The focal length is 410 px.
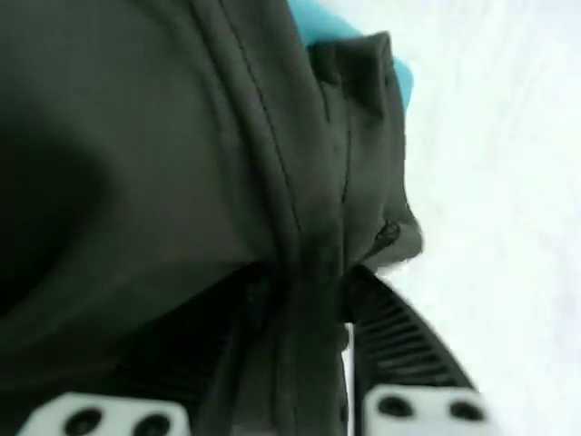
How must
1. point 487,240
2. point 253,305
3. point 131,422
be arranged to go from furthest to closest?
point 487,240
point 253,305
point 131,422

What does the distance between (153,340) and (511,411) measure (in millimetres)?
144

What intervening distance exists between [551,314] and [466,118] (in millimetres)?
79

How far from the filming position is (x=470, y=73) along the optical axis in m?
0.129

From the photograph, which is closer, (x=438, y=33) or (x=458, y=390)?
(x=458, y=390)

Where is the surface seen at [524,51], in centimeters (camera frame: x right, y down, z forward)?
(7.3, -5.1, 12.7)

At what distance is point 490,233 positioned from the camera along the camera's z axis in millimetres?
142

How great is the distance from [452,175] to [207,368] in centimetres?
9.8

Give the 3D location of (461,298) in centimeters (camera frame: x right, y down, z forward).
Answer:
(6.2, 2.9, 14.8)

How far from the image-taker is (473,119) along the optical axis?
0.132 m

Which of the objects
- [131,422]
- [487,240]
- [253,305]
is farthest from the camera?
[487,240]

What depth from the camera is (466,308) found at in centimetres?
14.9

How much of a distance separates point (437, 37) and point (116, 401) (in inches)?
5.04

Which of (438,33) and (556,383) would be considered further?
(556,383)

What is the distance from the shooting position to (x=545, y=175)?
136 millimetres

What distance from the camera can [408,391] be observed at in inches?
3.07

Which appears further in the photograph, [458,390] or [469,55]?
[469,55]

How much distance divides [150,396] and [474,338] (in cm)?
12.0

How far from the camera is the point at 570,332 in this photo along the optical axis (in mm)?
151

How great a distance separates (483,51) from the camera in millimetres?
128

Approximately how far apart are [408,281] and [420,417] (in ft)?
0.256

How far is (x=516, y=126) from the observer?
133 millimetres

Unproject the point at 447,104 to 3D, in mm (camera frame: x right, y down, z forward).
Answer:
(50, -36, 131)
